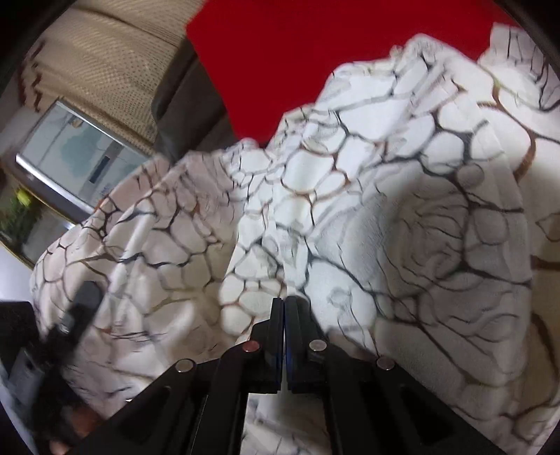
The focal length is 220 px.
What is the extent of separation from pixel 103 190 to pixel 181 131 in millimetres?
772

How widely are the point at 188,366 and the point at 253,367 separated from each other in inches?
1.00

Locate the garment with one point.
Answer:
(385, 210)

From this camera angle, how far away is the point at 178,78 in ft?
1.63

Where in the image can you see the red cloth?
(280, 53)

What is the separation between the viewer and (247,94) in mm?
382

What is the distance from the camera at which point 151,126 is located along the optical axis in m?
0.95

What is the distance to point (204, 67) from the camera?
1.308 feet

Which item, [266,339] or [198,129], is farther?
[198,129]

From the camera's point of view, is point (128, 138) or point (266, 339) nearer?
point (266, 339)

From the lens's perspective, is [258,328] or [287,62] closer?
[258,328]

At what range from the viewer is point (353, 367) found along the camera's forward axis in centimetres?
6.4

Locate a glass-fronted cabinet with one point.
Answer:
(77, 158)

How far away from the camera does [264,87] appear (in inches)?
13.80

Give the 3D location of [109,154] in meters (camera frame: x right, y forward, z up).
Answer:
(-1.072, 0.906, 0.543)

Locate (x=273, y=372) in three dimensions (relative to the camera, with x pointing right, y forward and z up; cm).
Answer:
(-0.4, 7.0, -4.9)

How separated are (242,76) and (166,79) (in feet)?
1.49

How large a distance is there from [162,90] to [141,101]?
16.55 inches

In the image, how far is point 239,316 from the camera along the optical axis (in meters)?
0.14

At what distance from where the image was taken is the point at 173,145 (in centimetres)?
70.8
